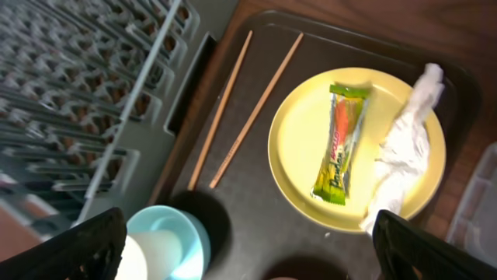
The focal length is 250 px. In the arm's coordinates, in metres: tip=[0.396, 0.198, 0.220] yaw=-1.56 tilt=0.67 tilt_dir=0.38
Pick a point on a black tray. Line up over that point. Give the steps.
Black tray: at (265, 236)
Going straight down, the gripper lands at: (296, 201)
Offset right in the picture ~ -0.041 m
Offset up in the picture ~ -0.044 m
Picture right, in the arm's axes = (cos(yaw), sin(yaw)) = (cos(-1.56), sin(-1.56)) = (0.011, -1.000)
Picture up, in the arm's axes = (-sin(yaw), cos(yaw)) = (1.000, 0.011)
Move = offset right * picture right + offset up * picture up = -0.041 * (0.011, -1.000) + (-0.044) * (1.000, 0.011) = (-0.044, 0.041) m
Goal = tip + move = (0.396, 0.198) + (-0.044, 0.041) = (0.352, 0.239) m
Length of the move = sqrt((-0.044)**2 + 0.041**2) = 0.060 m
Lined up before the move (within 0.02 m)? 0.060 >= 0.02, so no
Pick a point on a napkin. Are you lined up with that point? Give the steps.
Napkin: at (401, 166)
Going straight down, the gripper lands at: (296, 201)
Offset right in the picture ~ 0.110 m
Offset up in the picture ~ 0.039 m
Picture right, in the arm's axes = (cos(yaw), sin(yaw)) = (cos(-1.56), sin(-1.56)) = (0.011, -1.000)
Picture up, in the arm's axes = (-sin(yaw), cos(yaw)) = (1.000, 0.011)
Move = offset right * picture right + offset up * picture up = 0.110 * (0.011, -1.000) + 0.039 * (1.000, 0.011) = (0.040, -0.110) m
Goal = tip + move = (0.396, 0.198) + (0.040, -0.110) = (0.436, 0.088) m
Length of the move = sqrt(0.040**2 + (-0.110)**2) = 0.117 m
Lined up (within 0.02 m)? 0.117 >= 0.02, so no
